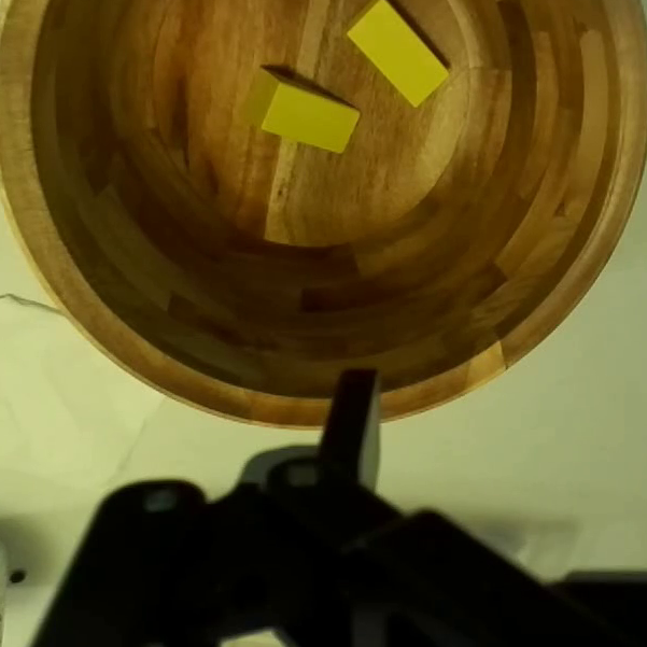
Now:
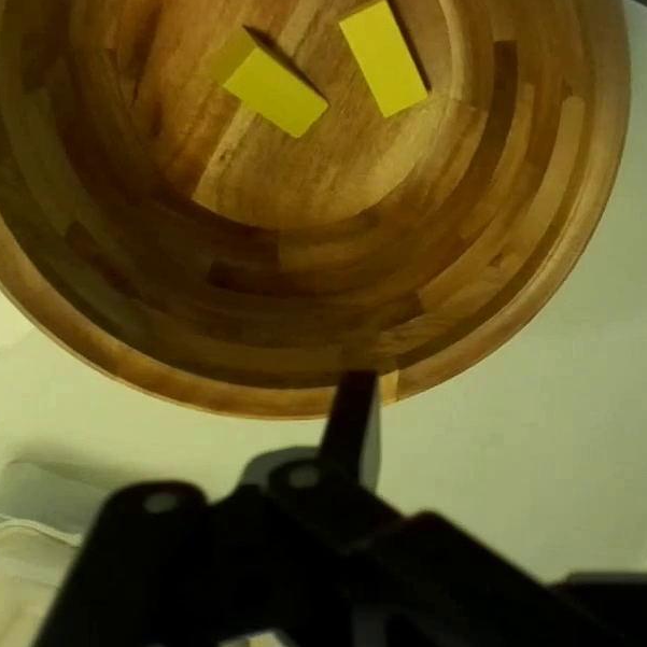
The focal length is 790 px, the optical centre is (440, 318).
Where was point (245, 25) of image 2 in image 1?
[263, 65]
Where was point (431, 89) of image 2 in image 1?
[450, 66]
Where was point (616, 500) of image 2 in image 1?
out of view
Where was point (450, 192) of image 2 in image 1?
[497, 156]
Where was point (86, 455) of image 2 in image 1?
hidden
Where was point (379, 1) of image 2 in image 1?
[377, 0]
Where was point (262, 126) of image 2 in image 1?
[306, 153]
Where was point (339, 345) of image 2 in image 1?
[438, 331]
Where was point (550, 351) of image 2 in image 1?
[639, 275]
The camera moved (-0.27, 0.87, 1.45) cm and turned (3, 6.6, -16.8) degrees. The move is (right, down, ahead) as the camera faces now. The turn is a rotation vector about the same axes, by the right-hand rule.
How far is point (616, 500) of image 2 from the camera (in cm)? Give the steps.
Same point in image 1: out of view, so can't triangulate
Depth by eye ≈ 71.3 cm
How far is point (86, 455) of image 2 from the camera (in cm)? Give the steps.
Same point in image 1: hidden, so can't triangulate
Depth by eye ≈ 56.3 cm
